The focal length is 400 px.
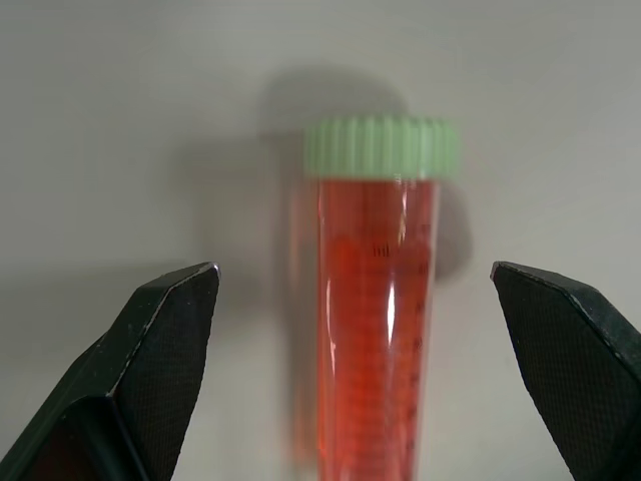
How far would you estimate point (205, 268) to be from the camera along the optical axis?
9.3 cm

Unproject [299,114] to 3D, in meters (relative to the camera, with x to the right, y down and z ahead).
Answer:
(-0.005, -0.034, 0.105)

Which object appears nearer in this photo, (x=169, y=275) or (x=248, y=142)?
(x=169, y=275)

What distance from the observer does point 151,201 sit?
0.354 ft

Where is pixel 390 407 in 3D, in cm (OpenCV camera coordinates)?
(1.8, 4.2, 9.9)

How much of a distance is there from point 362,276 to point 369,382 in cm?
2.8

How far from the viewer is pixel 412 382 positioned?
0.102 metres

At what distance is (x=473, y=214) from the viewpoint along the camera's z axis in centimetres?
11.0

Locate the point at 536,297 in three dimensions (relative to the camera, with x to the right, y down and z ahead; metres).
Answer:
(0.045, 0.011, 0.081)

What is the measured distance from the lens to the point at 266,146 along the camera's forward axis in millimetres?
106

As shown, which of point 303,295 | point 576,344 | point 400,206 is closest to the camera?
point 576,344

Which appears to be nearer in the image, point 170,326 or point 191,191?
point 170,326

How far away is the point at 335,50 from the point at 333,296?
0.063 metres

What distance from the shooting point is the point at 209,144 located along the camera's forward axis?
0.106 m

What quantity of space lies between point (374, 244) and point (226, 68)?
59mm

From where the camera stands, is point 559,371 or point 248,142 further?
point 248,142

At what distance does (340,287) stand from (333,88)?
5.2cm

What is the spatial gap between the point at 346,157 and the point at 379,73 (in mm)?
33

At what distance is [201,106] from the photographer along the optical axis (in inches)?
4.08

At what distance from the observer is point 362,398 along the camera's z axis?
0.325 ft

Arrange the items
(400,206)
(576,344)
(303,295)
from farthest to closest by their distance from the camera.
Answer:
(303,295) > (400,206) > (576,344)

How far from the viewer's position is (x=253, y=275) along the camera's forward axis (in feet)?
0.373
